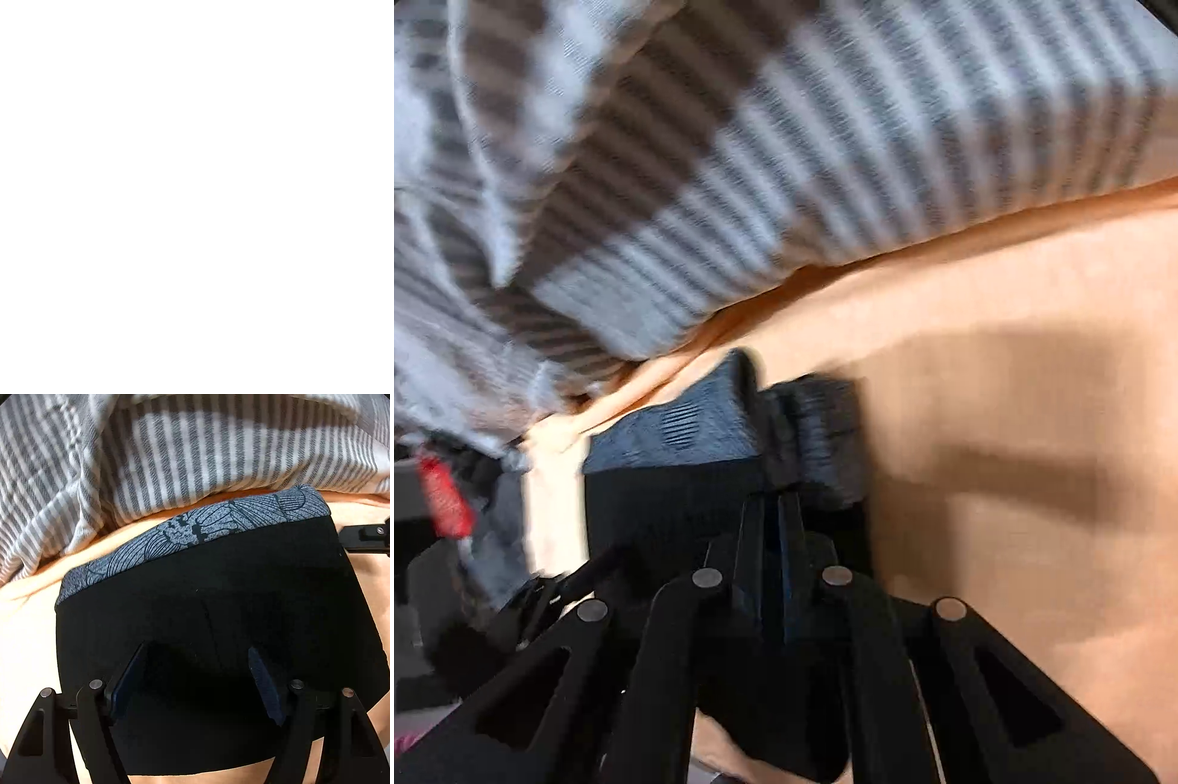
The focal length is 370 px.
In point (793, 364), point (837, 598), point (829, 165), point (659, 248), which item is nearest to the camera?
point (837, 598)

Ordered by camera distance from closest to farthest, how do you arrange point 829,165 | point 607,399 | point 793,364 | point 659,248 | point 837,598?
1. point 837,598
2. point 829,165
3. point 659,248
4. point 793,364
5. point 607,399

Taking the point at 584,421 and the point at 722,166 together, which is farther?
the point at 584,421

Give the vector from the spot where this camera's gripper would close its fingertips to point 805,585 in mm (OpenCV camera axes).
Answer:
(8, 1, -51)

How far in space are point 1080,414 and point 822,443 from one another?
109 millimetres

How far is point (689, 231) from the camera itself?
13.2 centimetres

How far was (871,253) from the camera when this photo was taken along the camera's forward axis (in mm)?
155

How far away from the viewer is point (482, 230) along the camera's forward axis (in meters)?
0.120

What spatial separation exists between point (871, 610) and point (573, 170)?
0.499 ft

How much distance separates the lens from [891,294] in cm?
17.6

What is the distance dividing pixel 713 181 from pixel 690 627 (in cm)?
12.7

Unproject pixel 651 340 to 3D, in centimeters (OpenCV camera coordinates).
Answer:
(-8.3, -3.3, 21.9)

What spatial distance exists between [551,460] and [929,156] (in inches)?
22.58

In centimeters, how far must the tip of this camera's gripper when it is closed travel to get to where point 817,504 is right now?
2.0

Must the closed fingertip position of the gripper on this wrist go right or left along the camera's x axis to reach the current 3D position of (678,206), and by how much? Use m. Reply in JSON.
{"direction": "left", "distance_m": 0.035}

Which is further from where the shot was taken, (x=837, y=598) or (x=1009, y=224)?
(x=1009, y=224)

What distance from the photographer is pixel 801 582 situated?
77 mm

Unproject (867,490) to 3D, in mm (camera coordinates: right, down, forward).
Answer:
(40, 48, 174)

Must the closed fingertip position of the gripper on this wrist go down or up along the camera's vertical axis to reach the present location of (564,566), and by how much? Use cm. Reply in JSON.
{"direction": "down", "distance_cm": 21.2}

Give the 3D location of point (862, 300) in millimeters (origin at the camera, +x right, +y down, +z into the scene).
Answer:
(40, -48, 186)

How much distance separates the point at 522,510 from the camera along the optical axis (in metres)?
0.605

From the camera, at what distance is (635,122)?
0.277 feet

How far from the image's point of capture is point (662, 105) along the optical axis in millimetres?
80

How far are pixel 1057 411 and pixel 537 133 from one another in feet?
0.664

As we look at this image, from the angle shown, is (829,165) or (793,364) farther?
(793,364)

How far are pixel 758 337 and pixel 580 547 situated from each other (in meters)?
0.373

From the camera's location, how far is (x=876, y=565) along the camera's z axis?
165 mm
